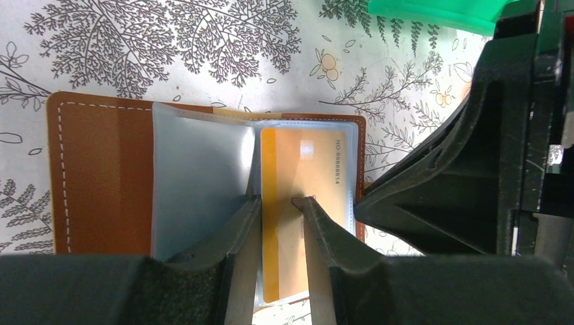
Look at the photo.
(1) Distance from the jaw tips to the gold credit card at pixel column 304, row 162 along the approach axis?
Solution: 1.8 centimetres
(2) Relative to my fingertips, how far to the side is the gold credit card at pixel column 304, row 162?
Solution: right 1.1 centimetres
